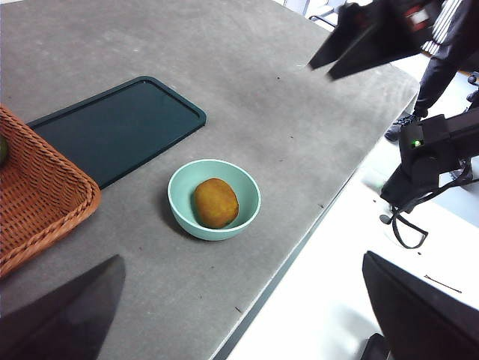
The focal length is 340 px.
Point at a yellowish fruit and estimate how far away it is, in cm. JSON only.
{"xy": [216, 202], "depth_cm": 44.4}
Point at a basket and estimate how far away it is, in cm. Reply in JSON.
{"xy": [37, 196], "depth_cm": 42.7}
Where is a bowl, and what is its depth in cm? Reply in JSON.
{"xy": [179, 197], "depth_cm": 46.4}
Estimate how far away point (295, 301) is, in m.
0.420
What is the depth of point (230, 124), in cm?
62.4
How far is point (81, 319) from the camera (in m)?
0.095
